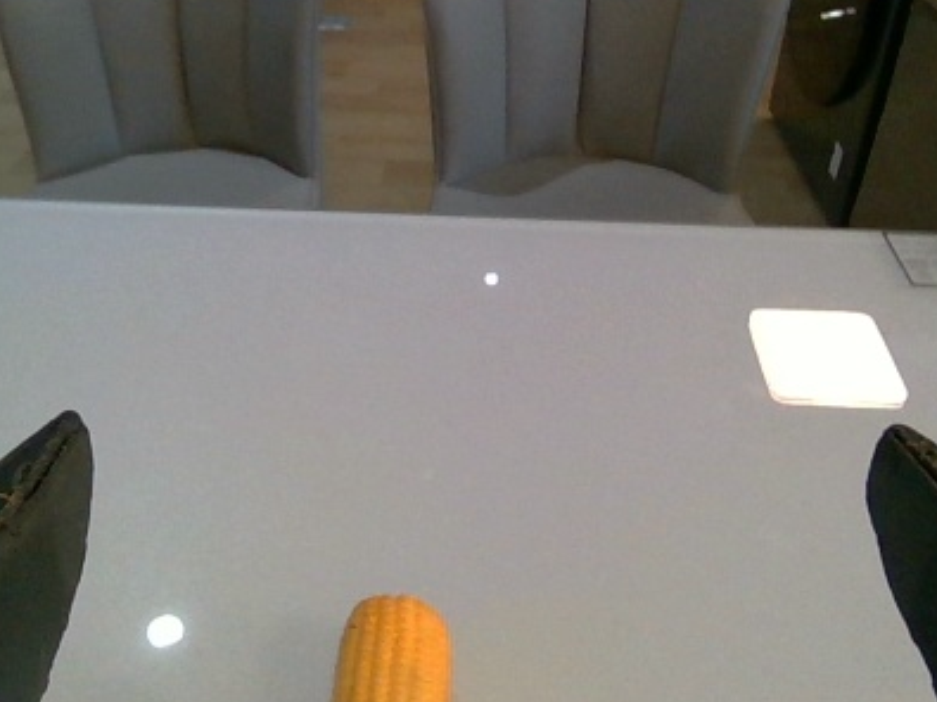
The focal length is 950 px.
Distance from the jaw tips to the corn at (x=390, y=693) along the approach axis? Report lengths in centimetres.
16.1 centimetres
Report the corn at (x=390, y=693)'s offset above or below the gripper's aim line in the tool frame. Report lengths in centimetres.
down by 27.8 centimetres
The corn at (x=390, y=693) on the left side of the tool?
yep
